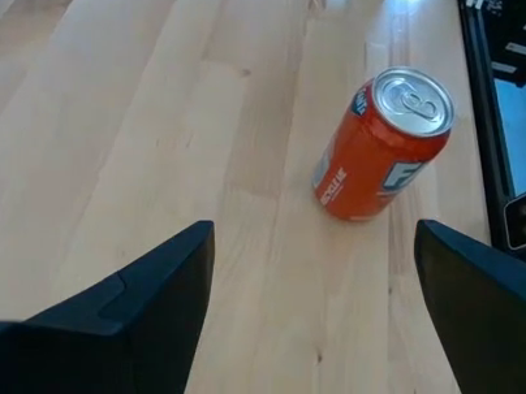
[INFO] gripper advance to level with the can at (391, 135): 146 millimeters
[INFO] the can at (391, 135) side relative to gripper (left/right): Right
